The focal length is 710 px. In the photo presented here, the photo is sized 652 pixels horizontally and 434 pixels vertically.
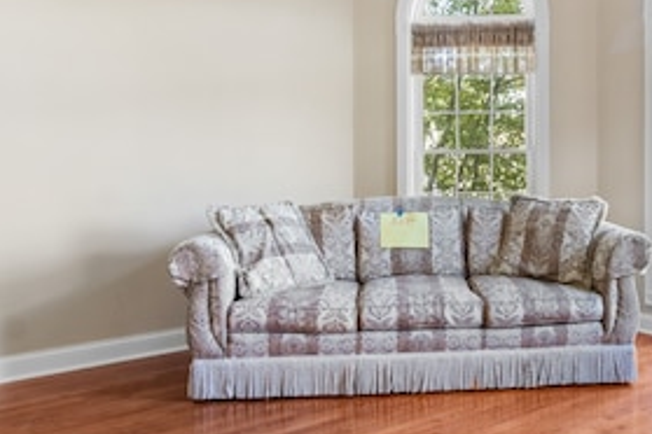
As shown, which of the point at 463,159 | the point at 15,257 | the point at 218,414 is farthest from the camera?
the point at 463,159

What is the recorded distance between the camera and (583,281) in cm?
354

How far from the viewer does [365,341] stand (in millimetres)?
3395

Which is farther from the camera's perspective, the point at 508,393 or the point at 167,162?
the point at 167,162

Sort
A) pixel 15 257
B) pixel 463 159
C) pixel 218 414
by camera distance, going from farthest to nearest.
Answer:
1. pixel 463 159
2. pixel 15 257
3. pixel 218 414

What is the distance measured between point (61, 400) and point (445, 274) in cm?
198

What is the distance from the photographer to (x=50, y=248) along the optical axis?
13.1ft

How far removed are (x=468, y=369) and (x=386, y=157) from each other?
1.87m

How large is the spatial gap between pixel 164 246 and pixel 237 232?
706 mm

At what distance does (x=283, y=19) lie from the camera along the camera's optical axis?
4.61m

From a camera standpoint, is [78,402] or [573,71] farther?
[573,71]

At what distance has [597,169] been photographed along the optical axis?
4.40m

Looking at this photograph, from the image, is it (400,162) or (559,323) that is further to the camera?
(400,162)

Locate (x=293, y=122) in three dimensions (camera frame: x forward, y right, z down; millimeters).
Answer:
(4673, -184, -621)

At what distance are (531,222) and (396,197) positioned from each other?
990 mm

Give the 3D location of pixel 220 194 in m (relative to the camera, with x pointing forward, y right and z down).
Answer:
(4.46, -0.60, -0.14)

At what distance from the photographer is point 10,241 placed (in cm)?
388

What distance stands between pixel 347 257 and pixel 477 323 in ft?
3.13

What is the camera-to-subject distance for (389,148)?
15.8 ft

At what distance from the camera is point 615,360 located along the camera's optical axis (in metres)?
3.31

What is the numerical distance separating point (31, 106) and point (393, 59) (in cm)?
219

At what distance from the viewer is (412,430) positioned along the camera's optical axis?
2933 millimetres

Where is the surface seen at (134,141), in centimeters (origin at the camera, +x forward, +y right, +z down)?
(416, -103, -43)
